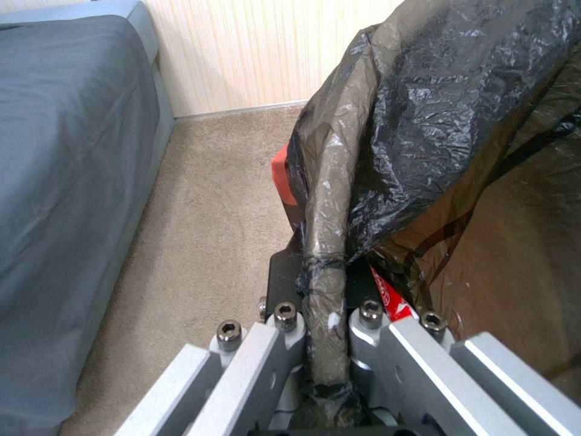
front-most of the surface at (186, 296), the surface at (155, 229) = The surface at (186, 296)
the surface at (68, 237) depth (from camera) = 457 mm
measured depth of the surface at (232, 293) = 616 mm
depth at the surface at (124, 273) = 674 mm
depth reading for the surface at (152, 51) = 789 mm
depth of the surface at (50, 103) = 489 mm
